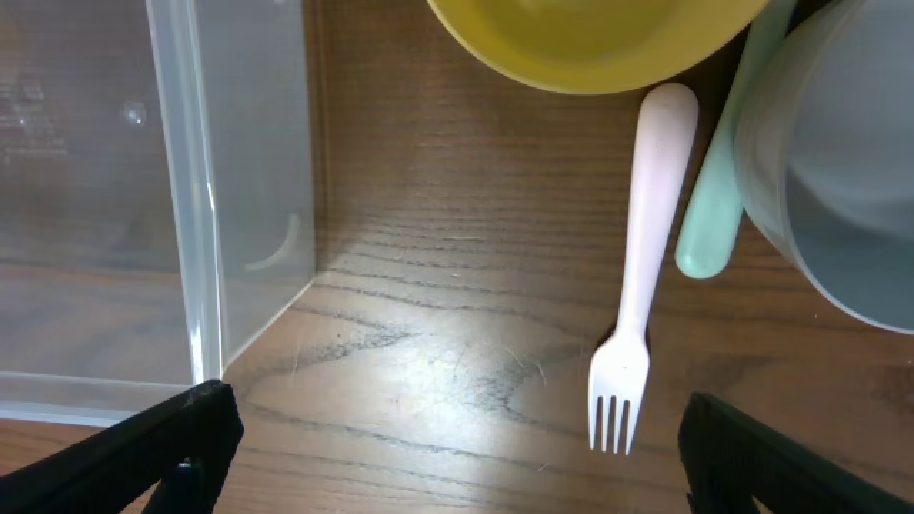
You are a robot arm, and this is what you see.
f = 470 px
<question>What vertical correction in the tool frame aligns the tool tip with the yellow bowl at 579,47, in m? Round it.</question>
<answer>0.07 metres up</answer>
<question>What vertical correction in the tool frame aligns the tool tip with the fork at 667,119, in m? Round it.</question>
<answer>0.05 metres up</answer>
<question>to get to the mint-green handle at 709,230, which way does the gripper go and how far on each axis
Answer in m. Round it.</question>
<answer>0.10 metres to the right, 0.00 metres up and 0.10 metres forward</answer>
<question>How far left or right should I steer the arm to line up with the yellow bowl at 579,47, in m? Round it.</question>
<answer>0.05 metres to the right</answer>
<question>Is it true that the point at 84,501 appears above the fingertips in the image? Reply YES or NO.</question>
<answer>NO</answer>
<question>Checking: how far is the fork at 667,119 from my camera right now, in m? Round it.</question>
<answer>about 0.18 metres</answer>
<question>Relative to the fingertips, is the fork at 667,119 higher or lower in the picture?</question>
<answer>higher</answer>
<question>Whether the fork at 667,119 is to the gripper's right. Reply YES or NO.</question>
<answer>YES</answer>
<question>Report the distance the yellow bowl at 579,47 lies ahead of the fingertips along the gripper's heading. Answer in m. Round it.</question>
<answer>about 0.12 metres</answer>
